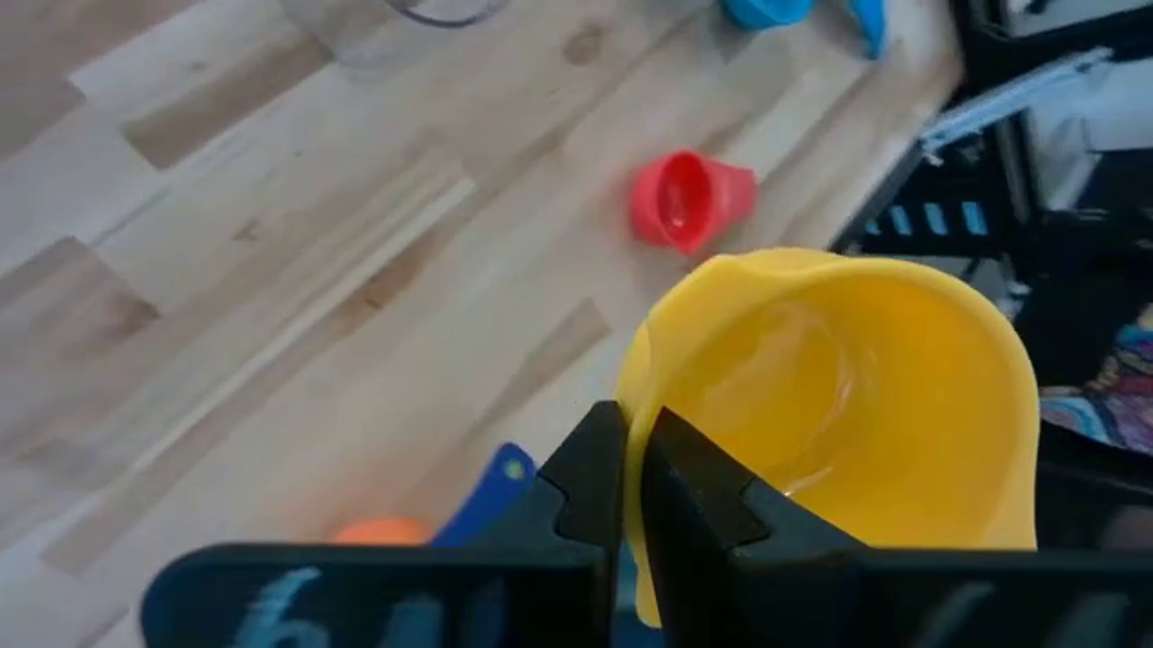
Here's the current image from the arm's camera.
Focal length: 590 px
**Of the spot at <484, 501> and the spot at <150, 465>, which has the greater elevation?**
the spot at <484, 501>

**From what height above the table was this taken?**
304 millimetres

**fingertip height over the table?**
222 millimetres

